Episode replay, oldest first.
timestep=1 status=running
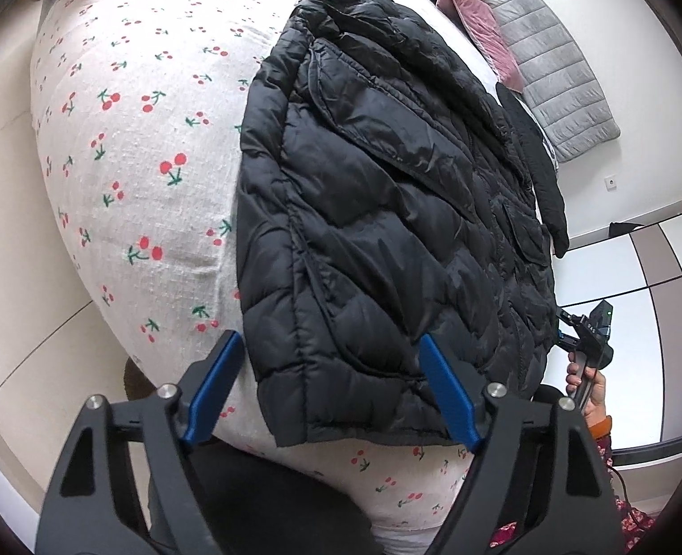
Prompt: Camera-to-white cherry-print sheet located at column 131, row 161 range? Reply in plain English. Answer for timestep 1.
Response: 102 mm.

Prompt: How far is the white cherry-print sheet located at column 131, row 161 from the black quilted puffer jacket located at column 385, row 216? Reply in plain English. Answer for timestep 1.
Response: About 146 mm, straight-line.

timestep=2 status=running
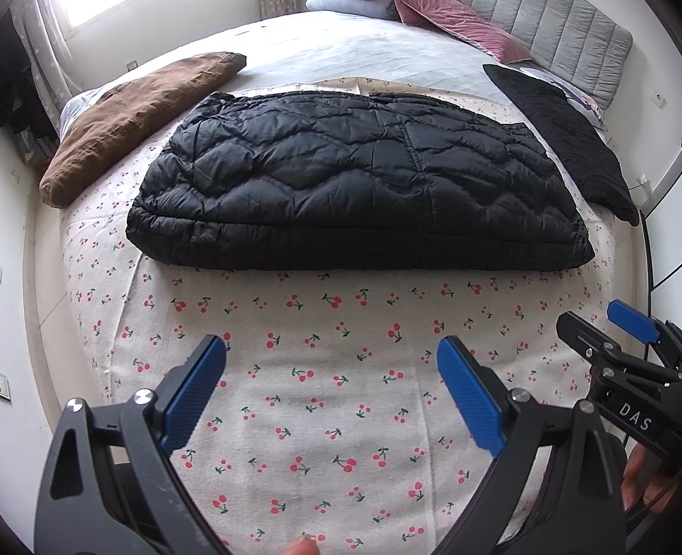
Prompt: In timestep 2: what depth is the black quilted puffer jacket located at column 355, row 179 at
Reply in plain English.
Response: 212 mm.

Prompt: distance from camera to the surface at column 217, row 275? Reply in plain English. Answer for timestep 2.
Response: Roughly 241 mm from the viewpoint.

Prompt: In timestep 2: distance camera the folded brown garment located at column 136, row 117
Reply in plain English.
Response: Somewhere near 344 mm.

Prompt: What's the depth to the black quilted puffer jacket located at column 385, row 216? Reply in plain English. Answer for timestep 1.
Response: That's 155 mm.

